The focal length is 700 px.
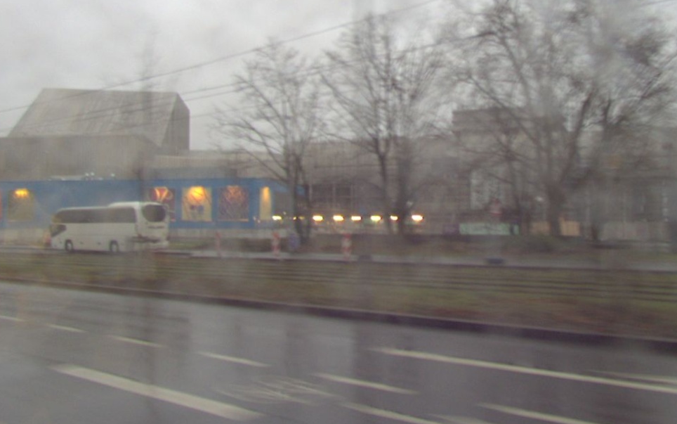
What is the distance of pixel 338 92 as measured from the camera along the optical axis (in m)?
45.8

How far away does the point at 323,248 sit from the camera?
48.6 meters

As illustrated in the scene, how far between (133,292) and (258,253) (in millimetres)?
33430

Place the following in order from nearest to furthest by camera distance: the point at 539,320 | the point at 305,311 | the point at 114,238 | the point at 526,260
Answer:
the point at 539,320, the point at 305,311, the point at 526,260, the point at 114,238

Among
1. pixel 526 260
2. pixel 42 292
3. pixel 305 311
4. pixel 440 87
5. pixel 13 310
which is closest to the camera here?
pixel 305 311

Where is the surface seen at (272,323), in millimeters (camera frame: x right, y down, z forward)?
(-1024, 1672, 10965)

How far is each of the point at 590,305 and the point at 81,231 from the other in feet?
161

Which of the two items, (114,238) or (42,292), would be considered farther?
(114,238)

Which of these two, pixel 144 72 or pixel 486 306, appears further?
pixel 144 72

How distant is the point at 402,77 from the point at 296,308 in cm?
3632

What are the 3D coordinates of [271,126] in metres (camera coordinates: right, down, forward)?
(-4.52, -5.65, 48.20)

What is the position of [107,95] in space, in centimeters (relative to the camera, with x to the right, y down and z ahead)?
(-530, -260, 1652)

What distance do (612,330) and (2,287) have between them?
16.0m

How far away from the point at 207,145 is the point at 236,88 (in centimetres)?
485

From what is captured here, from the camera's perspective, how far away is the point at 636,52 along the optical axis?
30.3 feet

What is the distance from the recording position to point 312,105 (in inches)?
1832

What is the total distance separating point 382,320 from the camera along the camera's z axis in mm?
10218

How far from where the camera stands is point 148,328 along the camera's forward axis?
16.5m

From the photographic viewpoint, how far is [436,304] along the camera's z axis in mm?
12236

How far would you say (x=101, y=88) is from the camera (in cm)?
1647

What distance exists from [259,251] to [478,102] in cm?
1960

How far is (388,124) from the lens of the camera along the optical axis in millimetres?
42356

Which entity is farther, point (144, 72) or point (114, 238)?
point (114, 238)
